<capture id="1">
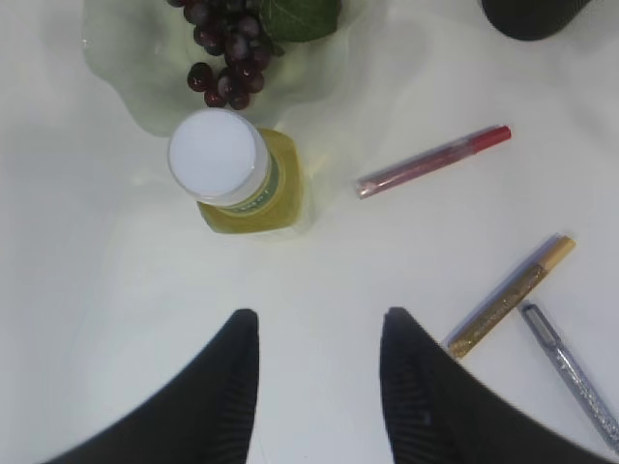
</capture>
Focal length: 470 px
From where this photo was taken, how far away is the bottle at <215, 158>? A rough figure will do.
20 centimeters
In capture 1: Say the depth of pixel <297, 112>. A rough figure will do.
41 centimeters
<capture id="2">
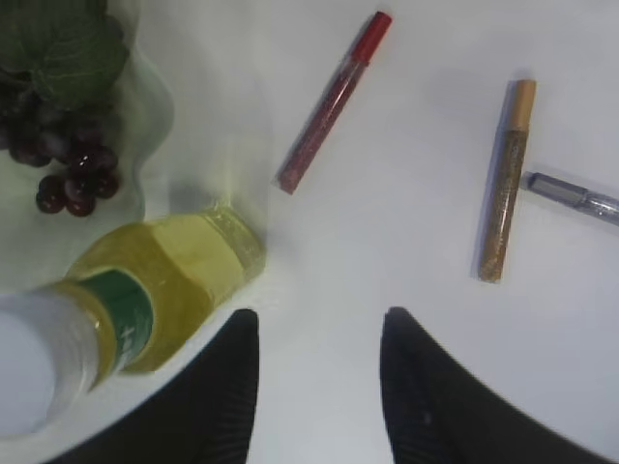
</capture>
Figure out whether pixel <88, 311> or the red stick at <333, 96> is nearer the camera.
pixel <88, 311>
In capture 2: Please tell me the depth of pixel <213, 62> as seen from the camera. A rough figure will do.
33 centimeters
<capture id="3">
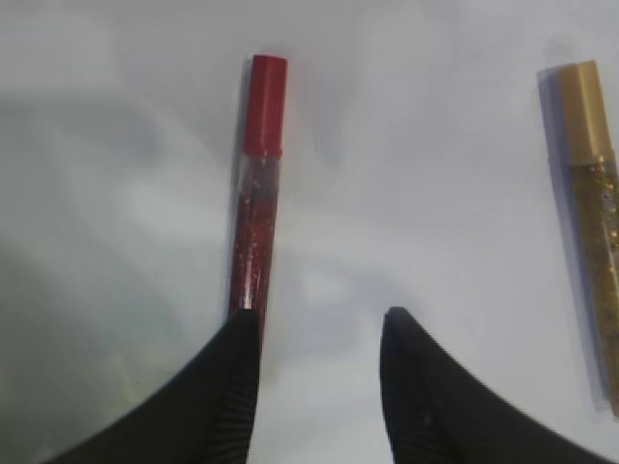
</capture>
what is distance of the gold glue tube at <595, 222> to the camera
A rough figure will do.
16 centimeters
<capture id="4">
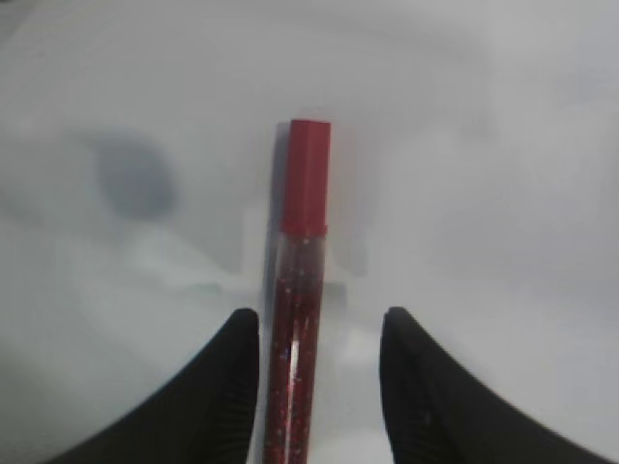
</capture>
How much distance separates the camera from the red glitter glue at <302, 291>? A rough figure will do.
14 centimeters
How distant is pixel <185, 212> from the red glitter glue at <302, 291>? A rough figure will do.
4 centimeters
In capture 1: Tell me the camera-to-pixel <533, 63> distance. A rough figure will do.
40 centimeters
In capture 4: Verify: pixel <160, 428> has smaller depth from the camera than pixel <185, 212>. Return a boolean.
true
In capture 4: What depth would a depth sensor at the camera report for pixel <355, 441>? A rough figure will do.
15 centimeters
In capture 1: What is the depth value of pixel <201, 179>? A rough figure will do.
20 centimeters
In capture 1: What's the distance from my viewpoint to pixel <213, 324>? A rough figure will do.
39 centimeters
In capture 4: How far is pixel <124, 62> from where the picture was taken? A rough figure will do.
14 centimeters
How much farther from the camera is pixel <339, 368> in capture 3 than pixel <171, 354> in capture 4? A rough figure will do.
3 centimeters
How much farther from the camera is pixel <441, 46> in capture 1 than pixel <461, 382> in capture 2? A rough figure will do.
32 centimeters
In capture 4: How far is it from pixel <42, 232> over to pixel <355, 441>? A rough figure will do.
12 centimeters
